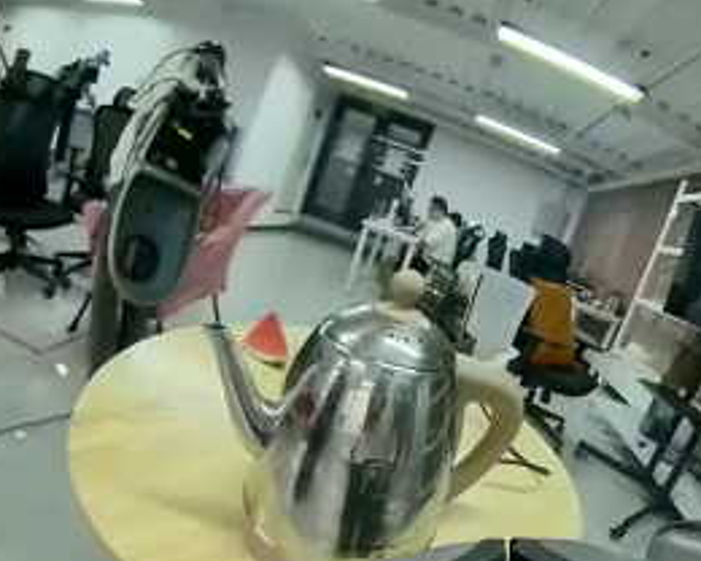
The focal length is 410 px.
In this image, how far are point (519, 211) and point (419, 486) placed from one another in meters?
5.581

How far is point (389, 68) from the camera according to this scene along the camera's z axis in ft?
17.701

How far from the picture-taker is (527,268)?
2.173 meters

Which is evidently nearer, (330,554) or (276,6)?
(330,554)

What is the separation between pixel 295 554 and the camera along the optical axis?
0.818 feet

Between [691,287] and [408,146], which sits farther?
[408,146]

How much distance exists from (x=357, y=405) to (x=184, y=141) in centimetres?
161.2

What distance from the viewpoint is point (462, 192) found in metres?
5.441

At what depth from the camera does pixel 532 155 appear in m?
5.119

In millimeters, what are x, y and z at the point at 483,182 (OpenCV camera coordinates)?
(1734, -1383, 5341)

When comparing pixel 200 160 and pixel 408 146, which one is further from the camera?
pixel 408 146

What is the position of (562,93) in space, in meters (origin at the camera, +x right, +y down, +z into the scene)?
(2.189, -2.195, 3.997)

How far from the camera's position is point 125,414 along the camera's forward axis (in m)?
0.400

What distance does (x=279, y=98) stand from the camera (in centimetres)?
524.8

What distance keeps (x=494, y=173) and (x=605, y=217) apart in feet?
5.480

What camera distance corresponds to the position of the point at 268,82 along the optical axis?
499.8 centimetres

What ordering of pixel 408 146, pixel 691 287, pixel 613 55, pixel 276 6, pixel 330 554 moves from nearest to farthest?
pixel 330 554, pixel 691 287, pixel 613 55, pixel 276 6, pixel 408 146

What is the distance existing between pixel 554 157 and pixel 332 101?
323.7 cm

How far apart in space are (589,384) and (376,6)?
4.151 meters

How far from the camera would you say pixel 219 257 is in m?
2.028

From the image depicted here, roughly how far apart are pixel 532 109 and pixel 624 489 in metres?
4.894

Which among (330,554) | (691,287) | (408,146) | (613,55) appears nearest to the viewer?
(330,554)

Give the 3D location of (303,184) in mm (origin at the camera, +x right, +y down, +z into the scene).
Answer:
(-702, -1372, 6159)
